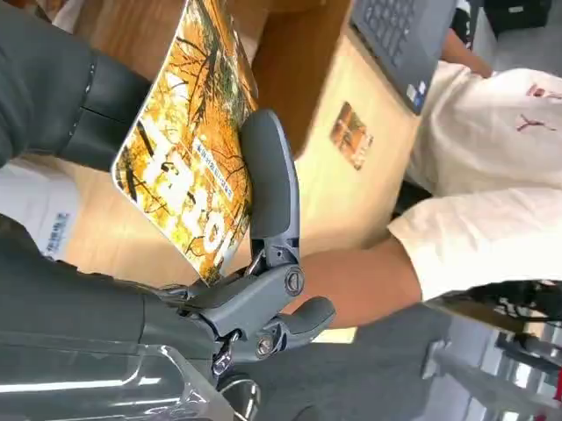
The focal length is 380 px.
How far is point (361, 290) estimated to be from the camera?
42.9 centimetres

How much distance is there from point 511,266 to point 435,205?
116mm

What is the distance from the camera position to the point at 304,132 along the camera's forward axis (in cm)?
20.0

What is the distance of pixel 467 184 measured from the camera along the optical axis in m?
0.592

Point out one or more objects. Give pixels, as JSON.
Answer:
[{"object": "card", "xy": [190, 167]}]

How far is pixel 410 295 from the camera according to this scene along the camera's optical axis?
46.5cm

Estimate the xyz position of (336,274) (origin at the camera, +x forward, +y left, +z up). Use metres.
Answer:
(0.419, -0.060, -0.070)

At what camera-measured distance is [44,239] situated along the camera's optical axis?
219 mm

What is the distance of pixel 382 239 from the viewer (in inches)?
22.86

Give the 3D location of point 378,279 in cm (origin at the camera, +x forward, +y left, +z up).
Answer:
(44.2, -11.1, -7.9)

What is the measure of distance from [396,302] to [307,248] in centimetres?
12.4

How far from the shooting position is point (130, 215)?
0.262 m

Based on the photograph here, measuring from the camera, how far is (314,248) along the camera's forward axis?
1.484 feet
